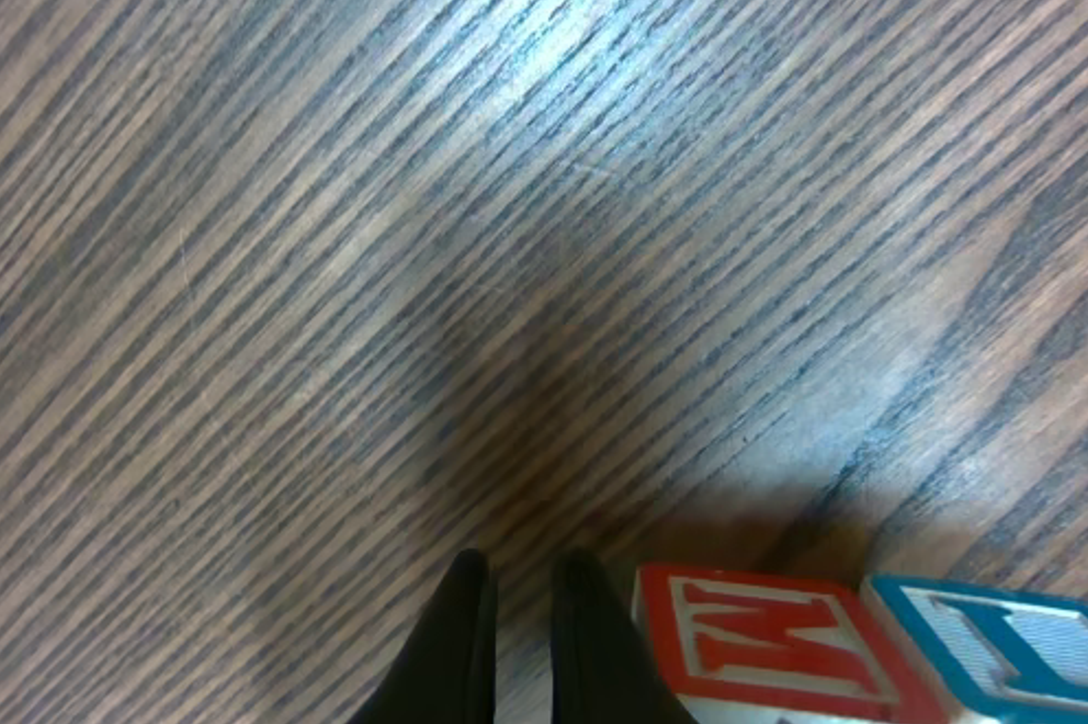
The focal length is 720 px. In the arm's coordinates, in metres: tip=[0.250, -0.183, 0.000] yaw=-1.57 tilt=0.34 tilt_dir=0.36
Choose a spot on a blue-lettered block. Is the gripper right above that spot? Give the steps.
Blue-lettered block: pixel (1027, 661)
Spot straight below the gripper: (516, 558)
Gap right in the picture ≈ 0.060 m
Gap up in the picture ≈ -0.001 m
Picture right, in the arm's axes = (cos(yaw), sin(yaw)) = (cos(-1.57), sin(-1.57)) = (0.001, -1.000)
Picture up, in the arm's axes = (-sin(yaw), cos(yaw)) = (1.000, 0.001)
Move = gap right × picture right + gap up × picture up = 0.060 × (0.001, -1.000) + (-0.001) × (1.000, 0.001) = (-0.001, -0.060) m
Goal = tip + move = (0.250, -0.183) + (-0.001, -0.060) = (0.249, -0.243) m
Length of the move = √((-0.001)² + (-0.060)²) = 0.060 m
Lined up (within 0.02 m)? 0.060 ≥ 0.02, so no
